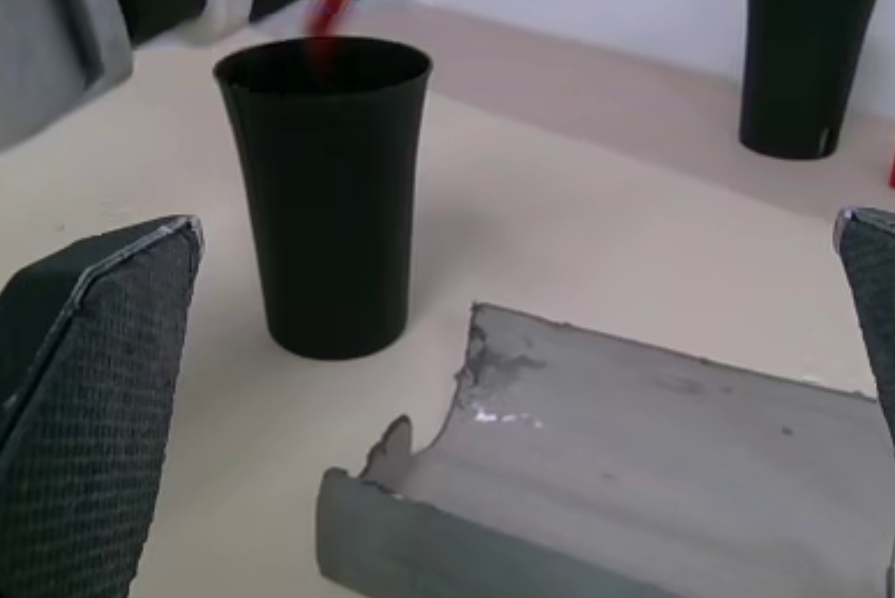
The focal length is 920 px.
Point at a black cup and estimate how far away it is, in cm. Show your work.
Location: (815, 77)
Endpoints: (746, 58), (856, 66)
Size in the image = √((856 - 746)² + (66 - 58)²) = 110 px
Real size ≈ 6.2 cm
Distance = focal length · real size / size in the image = 920 · 6.2 / 110 = 51.9 cm
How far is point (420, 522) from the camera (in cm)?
23.6
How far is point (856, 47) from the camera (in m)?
0.53
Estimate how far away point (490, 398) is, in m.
0.33
